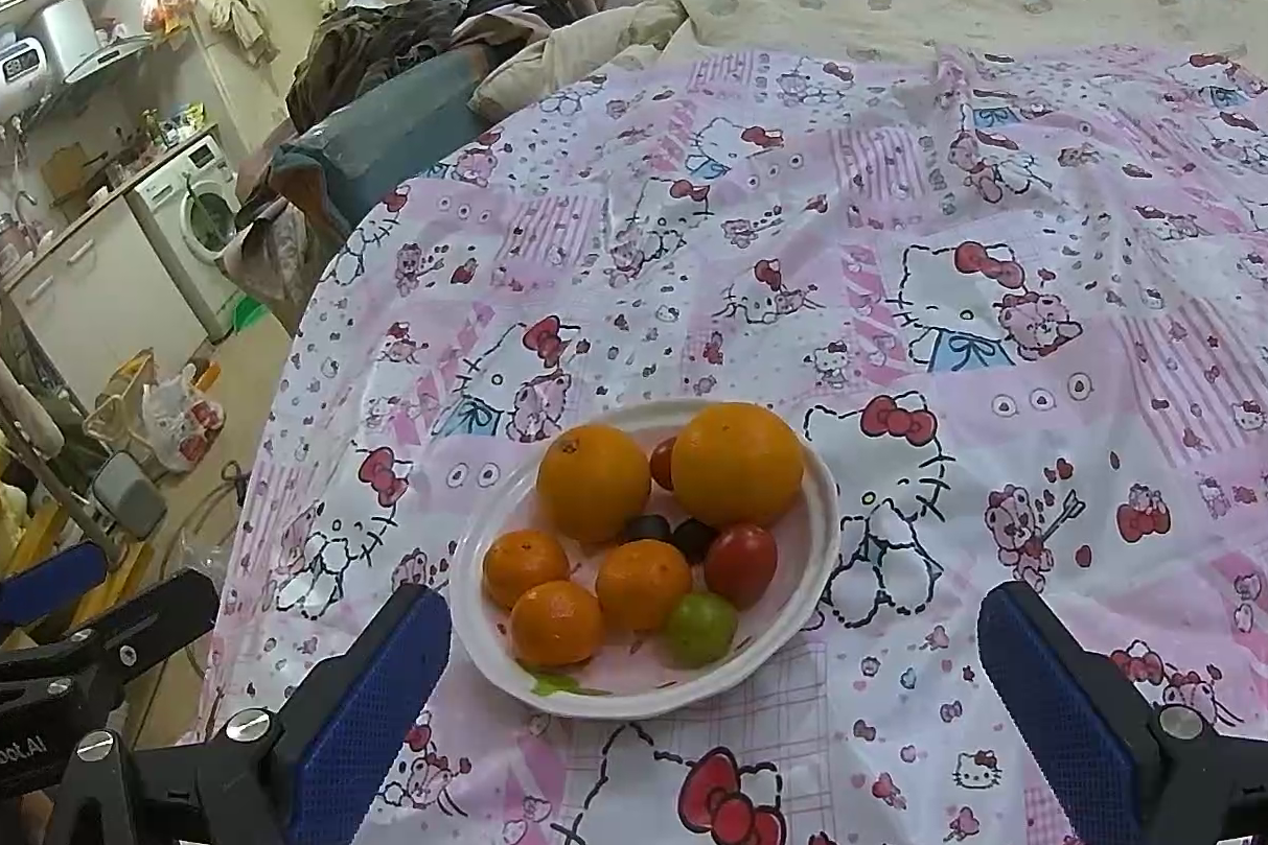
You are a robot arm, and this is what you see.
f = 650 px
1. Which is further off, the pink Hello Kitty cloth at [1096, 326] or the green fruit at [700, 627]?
Farther: the pink Hello Kitty cloth
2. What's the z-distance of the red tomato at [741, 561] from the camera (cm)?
Its depth is about 28.1 centimeters.
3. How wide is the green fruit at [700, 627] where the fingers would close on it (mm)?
Something like 29 millimeters.
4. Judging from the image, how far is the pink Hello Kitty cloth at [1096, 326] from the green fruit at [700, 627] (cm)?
That's roughly 27.2 centimeters.
